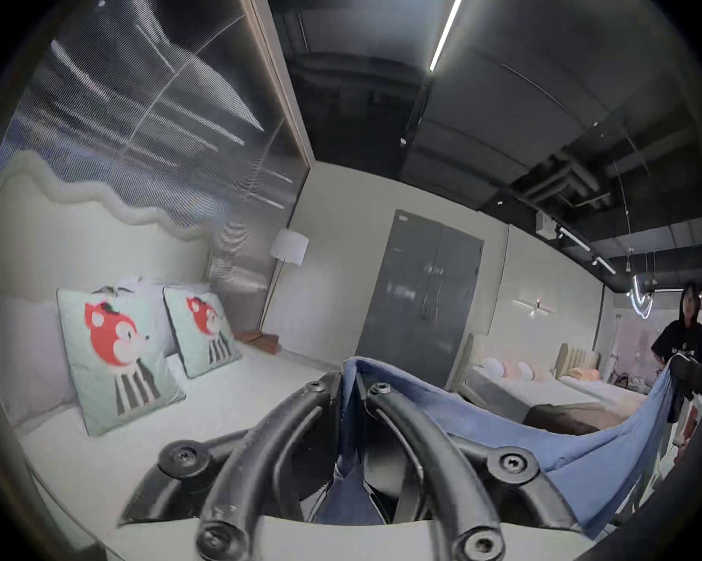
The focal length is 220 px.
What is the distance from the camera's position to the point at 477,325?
2.86 metres

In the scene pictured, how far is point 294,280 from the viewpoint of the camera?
2883 mm

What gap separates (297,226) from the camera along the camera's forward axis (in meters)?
2.93

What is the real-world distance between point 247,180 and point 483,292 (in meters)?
3.31

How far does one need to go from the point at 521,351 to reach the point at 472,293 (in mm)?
1259

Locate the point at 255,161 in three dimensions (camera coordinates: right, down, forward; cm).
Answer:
(-84.8, -105.8, 164.6)

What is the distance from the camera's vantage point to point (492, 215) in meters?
2.97

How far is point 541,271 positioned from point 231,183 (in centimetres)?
452.8

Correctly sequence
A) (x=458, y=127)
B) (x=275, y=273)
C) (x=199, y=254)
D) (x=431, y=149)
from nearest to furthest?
1. (x=199, y=254)
2. (x=458, y=127)
3. (x=431, y=149)
4. (x=275, y=273)

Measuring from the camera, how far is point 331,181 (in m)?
2.98

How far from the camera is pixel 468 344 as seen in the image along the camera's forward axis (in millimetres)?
2738

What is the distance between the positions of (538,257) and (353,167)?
348.2 cm

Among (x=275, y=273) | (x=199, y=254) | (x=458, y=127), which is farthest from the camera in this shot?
(x=275, y=273)

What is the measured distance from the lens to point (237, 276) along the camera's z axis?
1924 mm

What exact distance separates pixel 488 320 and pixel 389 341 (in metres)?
1.57

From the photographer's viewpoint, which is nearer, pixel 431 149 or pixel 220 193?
pixel 220 193

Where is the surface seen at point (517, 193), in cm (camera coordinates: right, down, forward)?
(211.5, -111.8, 211.6)

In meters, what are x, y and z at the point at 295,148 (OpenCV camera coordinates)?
(-0.683, -1.614, 2.312)

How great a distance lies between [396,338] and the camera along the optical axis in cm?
286.5

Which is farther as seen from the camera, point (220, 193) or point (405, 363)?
point (405, 363)

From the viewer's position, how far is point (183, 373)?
0.70 meters

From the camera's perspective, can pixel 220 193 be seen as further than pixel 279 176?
No

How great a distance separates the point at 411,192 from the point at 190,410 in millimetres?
3326
